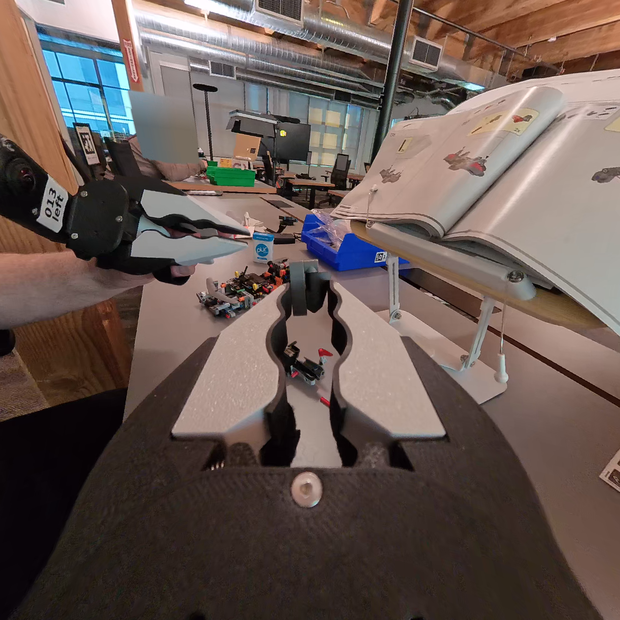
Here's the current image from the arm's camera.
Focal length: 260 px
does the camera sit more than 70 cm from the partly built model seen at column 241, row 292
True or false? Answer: false
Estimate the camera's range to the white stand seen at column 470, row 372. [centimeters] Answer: 37.7 cm
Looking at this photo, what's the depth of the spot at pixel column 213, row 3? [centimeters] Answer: 332.5 cm
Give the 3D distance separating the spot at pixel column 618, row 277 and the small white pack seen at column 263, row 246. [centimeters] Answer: 59.6 cm
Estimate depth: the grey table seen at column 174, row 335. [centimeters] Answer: 39.5 cm
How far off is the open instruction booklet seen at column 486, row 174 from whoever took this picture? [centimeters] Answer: 27.6 cm
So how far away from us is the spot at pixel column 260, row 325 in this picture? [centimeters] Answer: 9.9 cm
